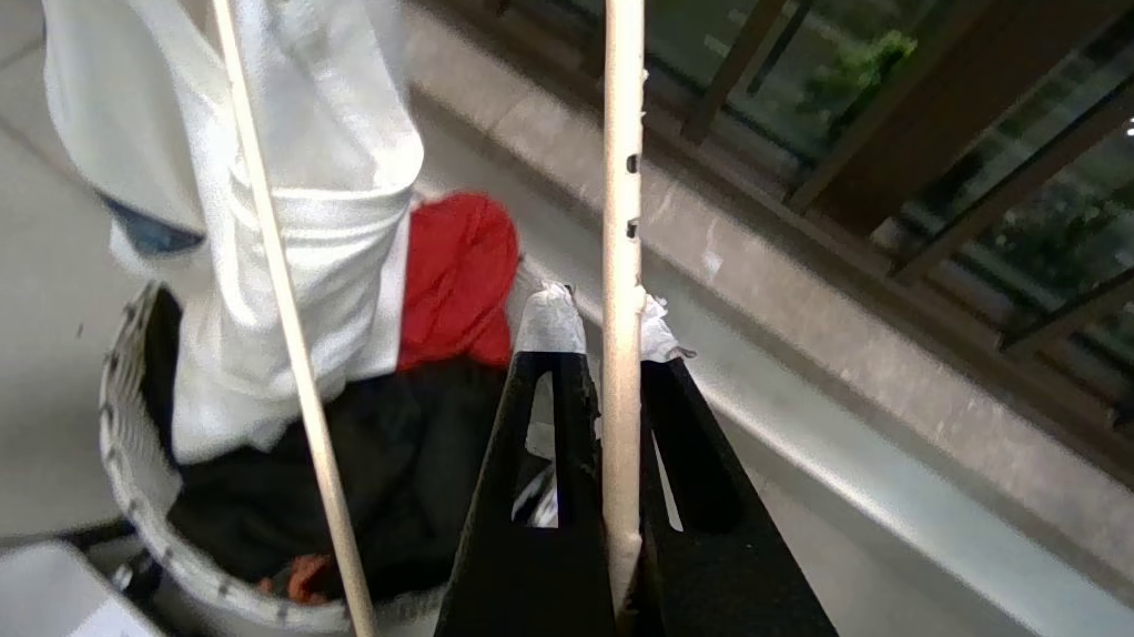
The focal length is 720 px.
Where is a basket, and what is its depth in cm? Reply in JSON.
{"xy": [151, 466], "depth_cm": 54.4}
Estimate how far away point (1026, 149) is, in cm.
59.5
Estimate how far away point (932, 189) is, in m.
0.680
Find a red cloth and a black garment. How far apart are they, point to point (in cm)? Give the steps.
Red cloth: pixel (455, 276), depth: about 57.0 cm
Black garment: pixel (406, 464), depth: about 54.9 cm
Offset in the image plane: about 14.9 cm
Depth offset = 57.0 - 54.9 = 2.1 cm
Total distance = sqrt(offset in the image plane^2 + depth offset^2) = sqrt(14.9^2 + 2.1^2) = 15.0 cm
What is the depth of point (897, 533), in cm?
88.1
